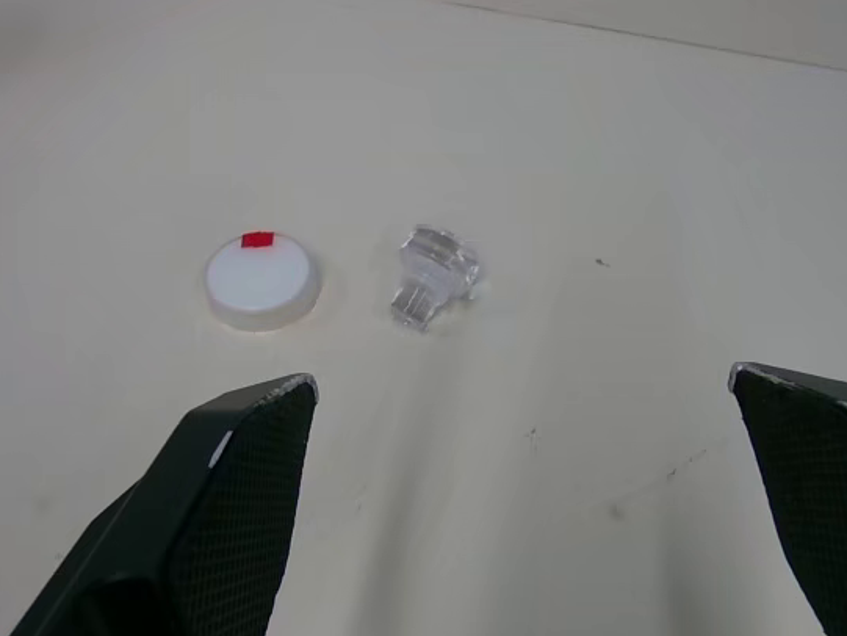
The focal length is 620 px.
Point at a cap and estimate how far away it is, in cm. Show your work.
Location: (260, 279)
Edge pixels: (204, 281), (320, 281)
Span in the image = 320 - 204 = 116 px
Real span ~ 4.1 cm
Depth = focal length * real span / span in the image = 620 * 4.1 / 116 = 21.9 cm
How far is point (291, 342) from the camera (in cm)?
21.8
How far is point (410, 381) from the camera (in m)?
0.21
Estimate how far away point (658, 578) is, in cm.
17.2
